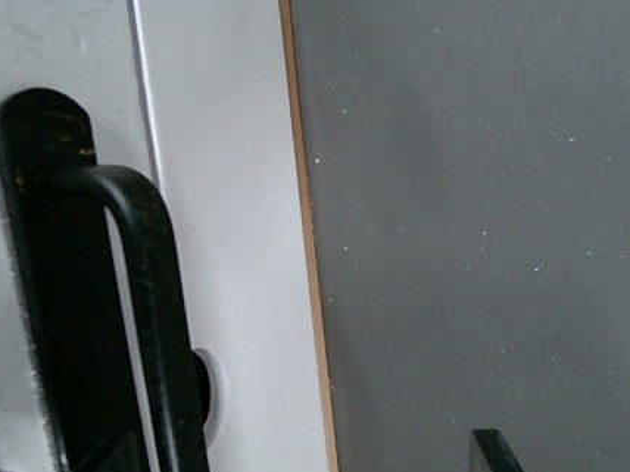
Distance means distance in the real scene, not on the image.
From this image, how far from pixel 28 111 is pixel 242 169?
0.347ft

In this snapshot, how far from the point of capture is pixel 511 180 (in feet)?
0.850

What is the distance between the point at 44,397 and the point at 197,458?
0.043 meters

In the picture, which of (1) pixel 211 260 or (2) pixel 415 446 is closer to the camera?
(1) pixel 211 260

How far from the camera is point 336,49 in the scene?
28.4 centimetres

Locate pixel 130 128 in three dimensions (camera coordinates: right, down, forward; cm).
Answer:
(-5.9, -3.4, 18.5)

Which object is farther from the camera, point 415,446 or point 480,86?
point 415,446

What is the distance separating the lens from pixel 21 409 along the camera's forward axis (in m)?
0.145

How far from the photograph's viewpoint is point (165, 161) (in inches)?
7.87

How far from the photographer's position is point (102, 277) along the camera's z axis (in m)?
0.165

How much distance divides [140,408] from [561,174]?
0.196 m

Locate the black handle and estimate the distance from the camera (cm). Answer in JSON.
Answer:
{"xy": [162, 334], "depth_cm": 14.7}

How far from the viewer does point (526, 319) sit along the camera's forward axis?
26.7 cm

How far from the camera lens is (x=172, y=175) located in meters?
0.204

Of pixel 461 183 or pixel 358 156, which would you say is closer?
pixel 461 183

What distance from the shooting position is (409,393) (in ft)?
0.986

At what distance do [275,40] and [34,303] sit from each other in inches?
7.07

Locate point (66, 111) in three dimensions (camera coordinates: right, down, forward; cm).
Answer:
(-6.7, -3.4, 15.9)
